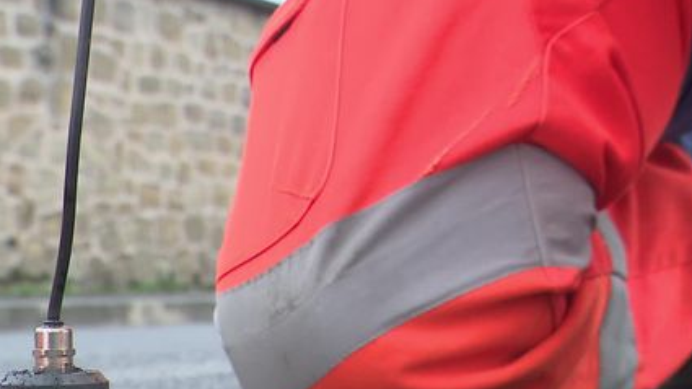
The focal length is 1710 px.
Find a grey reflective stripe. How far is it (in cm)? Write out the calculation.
Location: (402, 266)
Edge pixels: (230, 354), (578, 178)
Size in the image = √((578 − 230)² + (354 − 178)²) = 390 px
Physical size ≈ 20.9 cm
Depth = focal length × physical size ÷ size in the image = 1710 × 20.9 ÷ 390 = 91.6 cm
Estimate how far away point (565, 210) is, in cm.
91.7
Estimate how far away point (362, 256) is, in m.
0.917
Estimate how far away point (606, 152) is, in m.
0.925
